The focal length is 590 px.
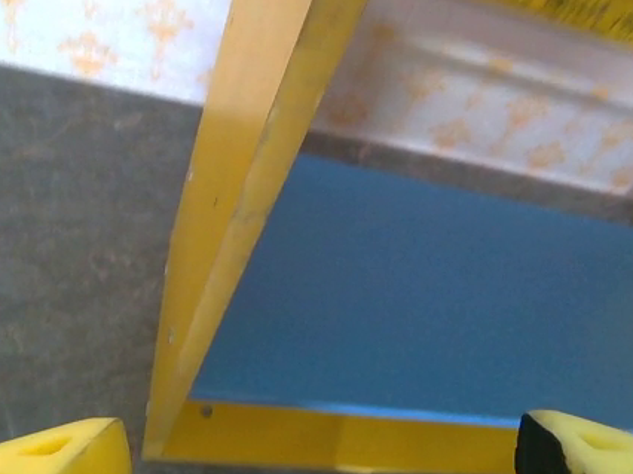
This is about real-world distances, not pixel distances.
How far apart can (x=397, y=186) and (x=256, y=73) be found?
29.7 cm

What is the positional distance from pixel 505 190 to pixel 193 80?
417 mm

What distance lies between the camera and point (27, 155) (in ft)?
1.786

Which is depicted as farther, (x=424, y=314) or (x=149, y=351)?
(x=149, y=351)

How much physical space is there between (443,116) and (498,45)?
0.580 metres

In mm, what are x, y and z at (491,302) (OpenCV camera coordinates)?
(132, 49, 442)

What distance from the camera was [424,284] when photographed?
1.412 feet

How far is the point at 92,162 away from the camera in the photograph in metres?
0.565

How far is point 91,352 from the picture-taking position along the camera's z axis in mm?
463

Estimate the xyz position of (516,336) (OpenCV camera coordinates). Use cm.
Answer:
(14.7, 7.3, 43.1)

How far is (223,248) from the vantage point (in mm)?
213

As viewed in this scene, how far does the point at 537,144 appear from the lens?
2.478ft

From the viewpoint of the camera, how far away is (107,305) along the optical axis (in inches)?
19.26

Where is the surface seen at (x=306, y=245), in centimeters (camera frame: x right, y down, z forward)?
(-0.7, 0.6, 41.3)

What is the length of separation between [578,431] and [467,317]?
35.4 cm

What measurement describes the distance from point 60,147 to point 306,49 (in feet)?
1.596

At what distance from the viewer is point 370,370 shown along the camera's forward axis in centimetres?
37.4

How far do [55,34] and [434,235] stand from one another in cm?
42.1

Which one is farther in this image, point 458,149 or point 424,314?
point 458,149

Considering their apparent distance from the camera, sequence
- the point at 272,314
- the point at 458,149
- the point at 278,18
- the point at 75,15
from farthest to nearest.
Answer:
the point at 458,149 > the point at 75,15 > the point at 272,314 > the point at 278,18

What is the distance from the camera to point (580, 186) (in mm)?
829

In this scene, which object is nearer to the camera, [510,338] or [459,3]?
[459,3]

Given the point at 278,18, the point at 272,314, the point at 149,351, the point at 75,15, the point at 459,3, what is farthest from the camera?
the point at 75,15
